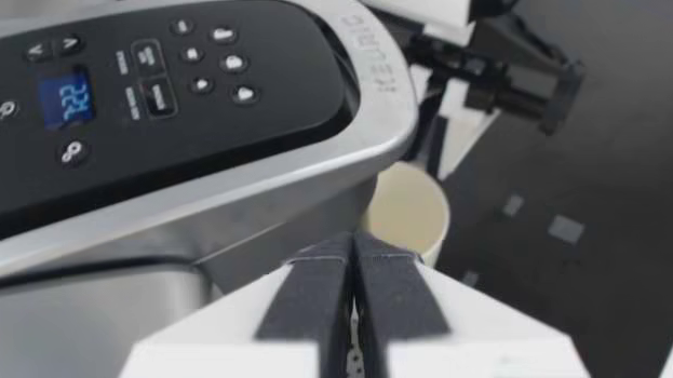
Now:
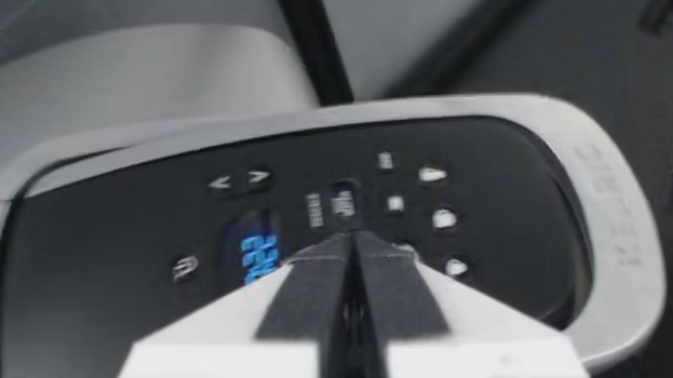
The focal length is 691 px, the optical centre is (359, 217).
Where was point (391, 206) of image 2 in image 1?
[187, 56]
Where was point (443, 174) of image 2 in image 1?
[231, 33]
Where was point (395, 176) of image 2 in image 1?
[190, 36]
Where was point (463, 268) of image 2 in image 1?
[251, 93]
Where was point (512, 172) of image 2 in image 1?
[289, 31]
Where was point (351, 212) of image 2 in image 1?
[152, 62]
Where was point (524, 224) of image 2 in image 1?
[300, 64]
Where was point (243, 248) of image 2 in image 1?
[61, 94]
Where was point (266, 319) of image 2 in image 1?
on the gripper
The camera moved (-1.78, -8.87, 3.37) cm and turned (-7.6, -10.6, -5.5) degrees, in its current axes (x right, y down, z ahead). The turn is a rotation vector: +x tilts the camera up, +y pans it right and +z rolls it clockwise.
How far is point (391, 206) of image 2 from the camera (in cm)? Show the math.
Match in image 1: (187, 56)
Lens distortion: small
Corrected for the turn = (187, 56) rotated by (7.6, 10.6, 5.5) degrees = (335, -49)
Disparity in y = -49 - 206 = -255 px
Pixels from centre = -49 - 217 = -266 px
Depth = (focal length * move down - pixels from centre * move ahead) / disparity = (691 * (-8.87) - (-266) * 3.37) / (-255) = (-6129.17 - (-896.42)) / (-255) = -5232.75 / (-255) = 20.5 cm
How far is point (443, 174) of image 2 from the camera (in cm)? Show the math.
Match in image 1: (231, 33)
Lens distortion: small
Corrected for the turn = (231, 33) rotated by (7.6, 10.6, 5.5) degrees = (381, -72)
Disparity in y = -72 - 174 = -246 px
Pixels from centre = -72 - 217 = -289 px
Depth = (focal length * move down - pixels from centre * move ahead) / disparity = (691 * (-8.87) - (-289) * 3.37) / (-246) = (-6129.17 - (-973.93)) / (-246) = -5155.24 / (-246) = 21.0 cm
